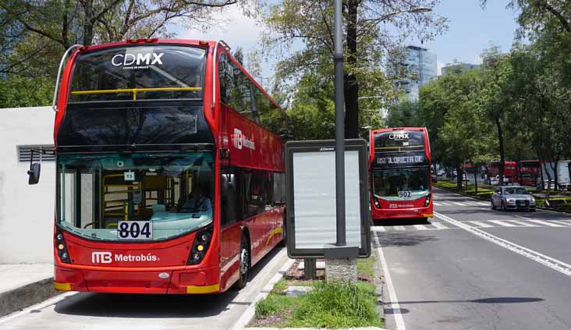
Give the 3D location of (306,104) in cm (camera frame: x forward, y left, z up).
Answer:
(4475, -164, 483)

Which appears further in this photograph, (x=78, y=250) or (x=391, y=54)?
(x=391, y=54)

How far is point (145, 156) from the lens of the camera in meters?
8.32

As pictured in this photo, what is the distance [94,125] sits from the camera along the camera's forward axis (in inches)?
333

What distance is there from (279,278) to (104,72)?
527 cm

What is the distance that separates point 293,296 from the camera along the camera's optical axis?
897cm

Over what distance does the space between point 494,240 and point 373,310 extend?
11950 mm

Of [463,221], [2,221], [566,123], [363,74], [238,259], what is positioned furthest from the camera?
[566,123]

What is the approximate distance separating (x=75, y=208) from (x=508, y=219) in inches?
936

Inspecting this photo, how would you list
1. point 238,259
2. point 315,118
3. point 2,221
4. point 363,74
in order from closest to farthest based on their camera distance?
point 238,259
point 2,221
point 363,74
point 315,118

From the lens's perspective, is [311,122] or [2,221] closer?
[2,221]

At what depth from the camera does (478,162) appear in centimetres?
5875

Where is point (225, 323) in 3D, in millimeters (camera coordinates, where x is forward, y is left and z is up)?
(8078, 866, -2268)

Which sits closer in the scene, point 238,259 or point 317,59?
point 238,259

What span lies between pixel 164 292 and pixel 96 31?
16742mm

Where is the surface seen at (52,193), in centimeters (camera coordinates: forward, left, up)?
(1242, 513, -62)

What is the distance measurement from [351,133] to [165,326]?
39.3ft

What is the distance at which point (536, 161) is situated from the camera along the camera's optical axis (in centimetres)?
6875

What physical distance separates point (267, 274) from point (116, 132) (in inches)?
217

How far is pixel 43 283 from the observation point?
988cm

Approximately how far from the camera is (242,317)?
793 cm

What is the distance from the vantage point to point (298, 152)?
9.73m

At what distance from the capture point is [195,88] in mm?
8438
